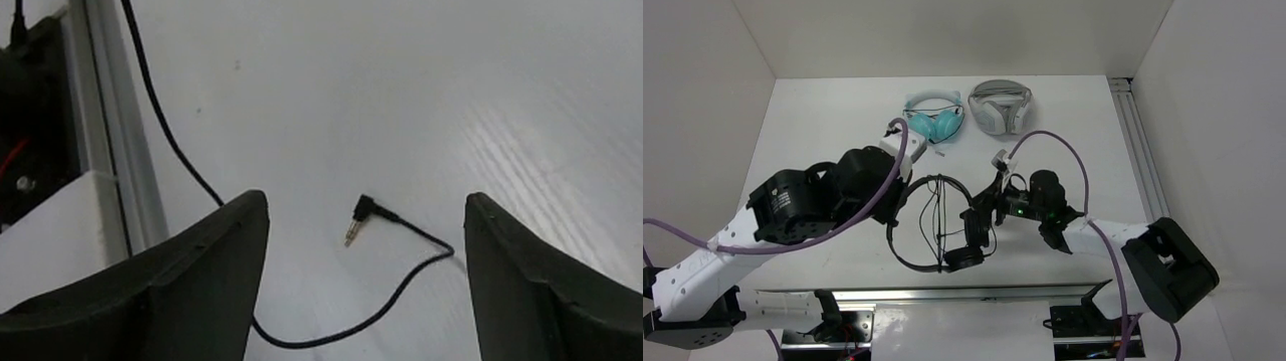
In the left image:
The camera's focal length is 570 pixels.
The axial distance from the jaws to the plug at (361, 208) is 0.08 m.
